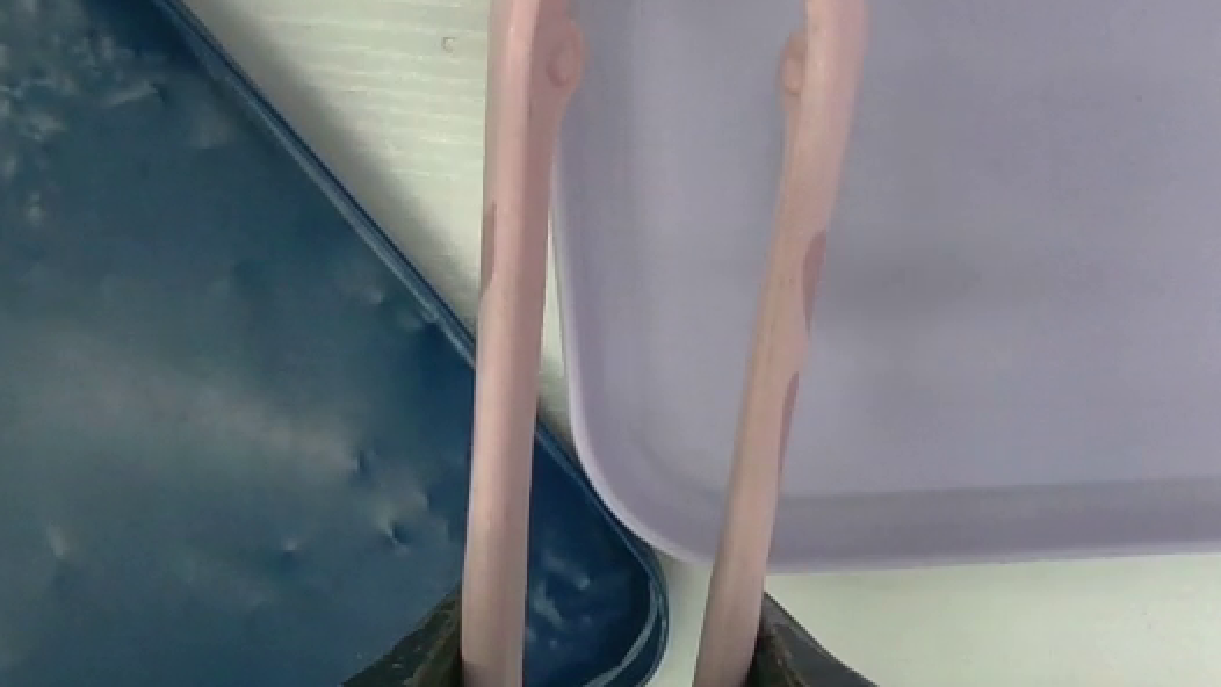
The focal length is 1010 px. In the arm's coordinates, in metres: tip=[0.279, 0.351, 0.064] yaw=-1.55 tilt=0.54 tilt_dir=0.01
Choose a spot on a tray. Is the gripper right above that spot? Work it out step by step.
Tray: at (59, 360)
Spot straight below the gripper: (607, 501)
Gap right in the picture ≈ -0.106 m
Gap up in the picture ≈ 0.024 m
Picture right, in the arm's axes = (cos(yaw), sin(yaw)) = (cos(-1.55), sin(-1.55)) = (0.021, -1.000)
Picture up, in the arm's axes = (-sin(yaw), cos(yaw)) = (1.000, 0.021)
Move = gap right × picture right + gap up × picture up = -0.106 × (0.021, -1.000) + 0.024 × (1.000, 0.021) = (0.022, 0.107) m
New position = tip + move = (0.279, 0.351) + (0.022, 0.107) = (0.301, 0.458) m
Length of the move = √(0.022² + 0.107²) = 0.109 m
Lined up (within 0.02 m)? 0.109 ≥ 0.02, so no
